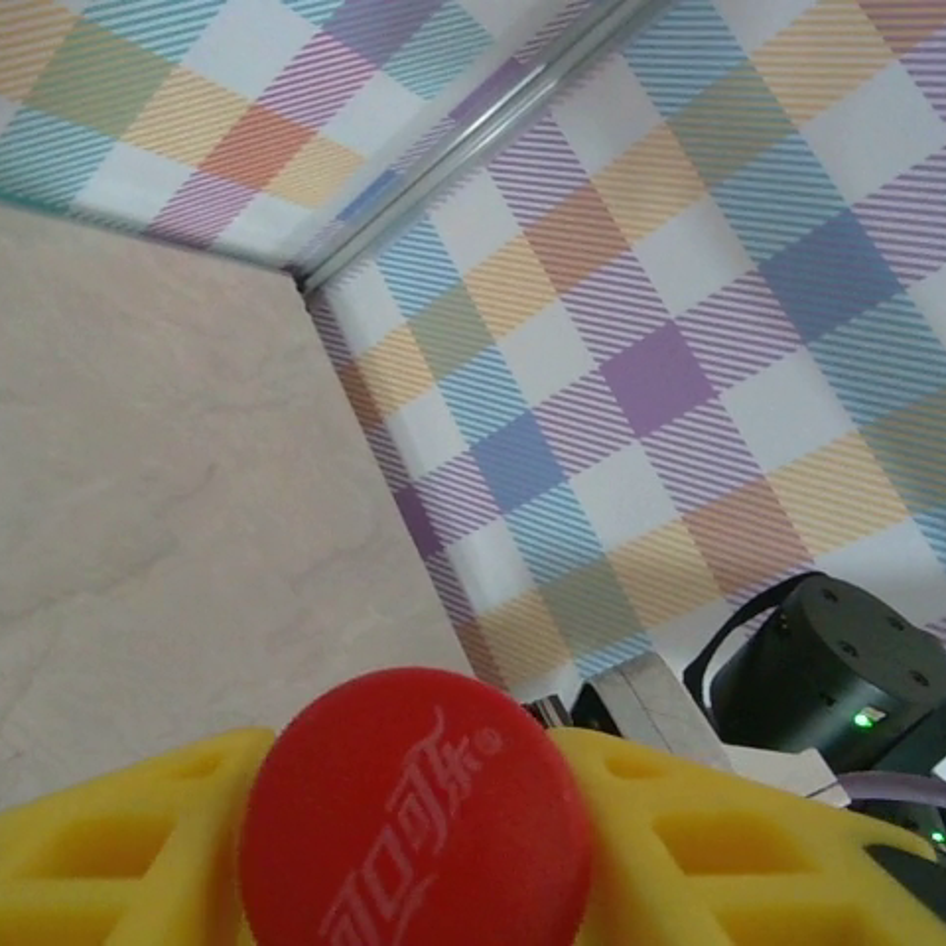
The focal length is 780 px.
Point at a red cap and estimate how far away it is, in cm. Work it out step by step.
Location: (416, 809)
Endpoints: (247, 807), (584, 807)
Size in pixels = 584 - 247 = 337 px
Physical size ≈ 2.9 cm
Depth = focal length × physical size / size in pixels = 780 × 2.9 / 337 = 6.7 cm
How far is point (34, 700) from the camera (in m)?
0.457
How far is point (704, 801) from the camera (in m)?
0.071
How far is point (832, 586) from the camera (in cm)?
28.8
